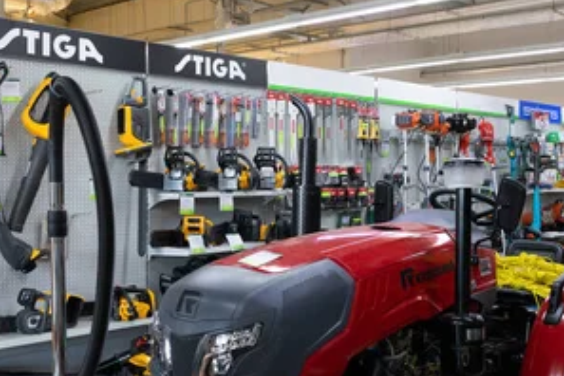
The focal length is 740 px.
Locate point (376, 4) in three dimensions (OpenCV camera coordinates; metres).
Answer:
(0.93, -1.79, 7.20)

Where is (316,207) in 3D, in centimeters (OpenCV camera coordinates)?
(14, 8, 306)

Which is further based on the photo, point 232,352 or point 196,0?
point 196,0

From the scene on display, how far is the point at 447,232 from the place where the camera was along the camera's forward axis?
9.18 ft

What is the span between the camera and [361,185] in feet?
19.1

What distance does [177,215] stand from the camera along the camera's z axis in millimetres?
5052

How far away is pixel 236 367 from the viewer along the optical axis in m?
2.11

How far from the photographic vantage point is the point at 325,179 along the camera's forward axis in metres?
5.67

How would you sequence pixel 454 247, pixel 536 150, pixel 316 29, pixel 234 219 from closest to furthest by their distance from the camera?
pixel 454 247
pixel 234 219
pixel 536 150
pixel 316 29

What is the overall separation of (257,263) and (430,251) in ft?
2.09

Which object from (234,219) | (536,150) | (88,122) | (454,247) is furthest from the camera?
(536,150)

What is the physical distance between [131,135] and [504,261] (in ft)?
7.57

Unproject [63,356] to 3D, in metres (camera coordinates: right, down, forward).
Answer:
(-0.64, 0.50, 2.28)

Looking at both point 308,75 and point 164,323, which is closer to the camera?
point 164,323

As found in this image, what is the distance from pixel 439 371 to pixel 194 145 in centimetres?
272

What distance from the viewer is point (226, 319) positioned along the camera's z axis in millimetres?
2141

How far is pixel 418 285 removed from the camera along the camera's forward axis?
2510mm

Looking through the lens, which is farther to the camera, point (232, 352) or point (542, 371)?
point (542, 371)

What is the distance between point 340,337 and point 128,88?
3.00 m

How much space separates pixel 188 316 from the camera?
224 centimetres

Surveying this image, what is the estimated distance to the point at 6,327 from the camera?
165 inches

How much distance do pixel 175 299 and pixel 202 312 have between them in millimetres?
152

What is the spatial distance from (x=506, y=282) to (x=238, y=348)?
5.53ft
